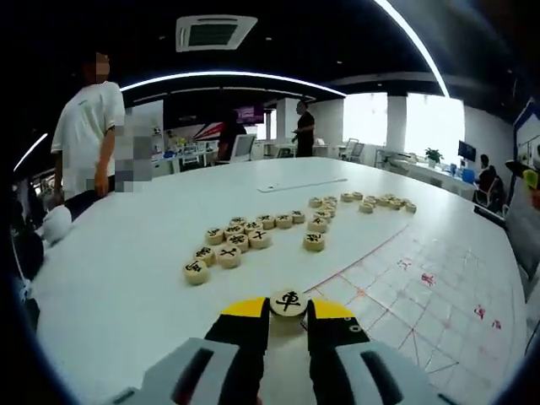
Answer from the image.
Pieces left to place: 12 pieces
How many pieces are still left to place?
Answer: There are 12 pieces left to place.
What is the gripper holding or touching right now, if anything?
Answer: A round piece with a Chinese character
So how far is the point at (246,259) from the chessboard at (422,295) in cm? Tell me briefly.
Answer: I'd say 19.2 centimetres.
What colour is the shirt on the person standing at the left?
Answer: The shirt is white.
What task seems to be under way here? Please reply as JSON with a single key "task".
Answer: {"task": "setting out Chinese chess pieces on a board"}
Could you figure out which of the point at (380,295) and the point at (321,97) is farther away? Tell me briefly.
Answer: The point at (321,97) is the more distant one.
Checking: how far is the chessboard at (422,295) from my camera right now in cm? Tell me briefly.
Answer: It's roughly 12.1 centimetres from the lens.
